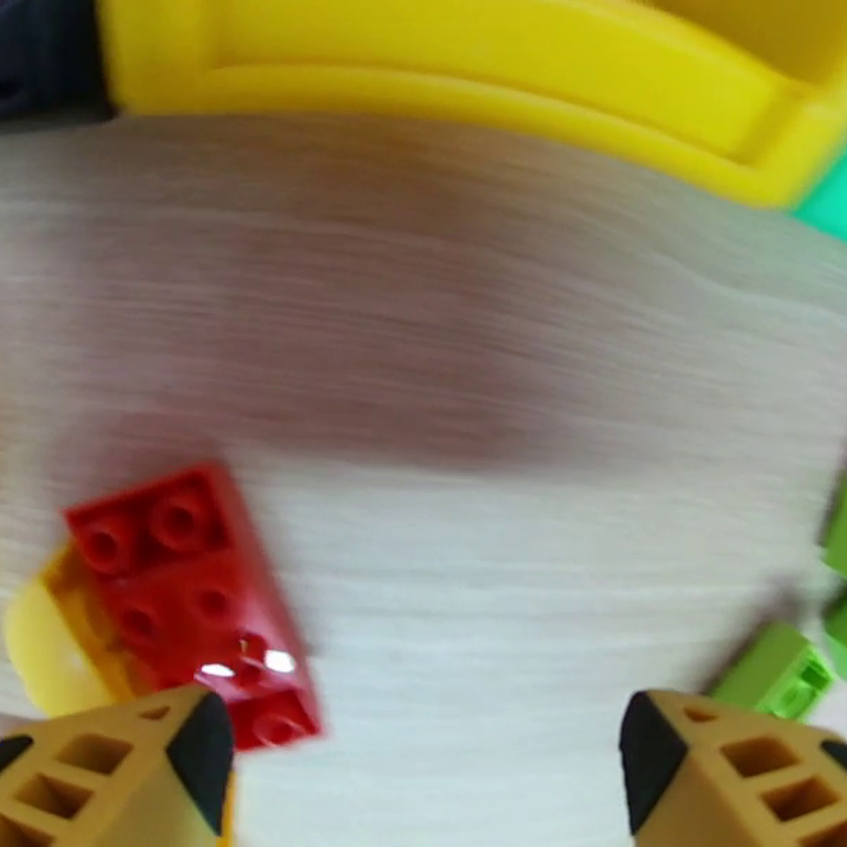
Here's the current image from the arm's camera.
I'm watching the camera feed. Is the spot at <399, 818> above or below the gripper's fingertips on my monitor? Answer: below
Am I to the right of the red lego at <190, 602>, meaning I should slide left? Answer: yes
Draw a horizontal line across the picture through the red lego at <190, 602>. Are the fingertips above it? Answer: no
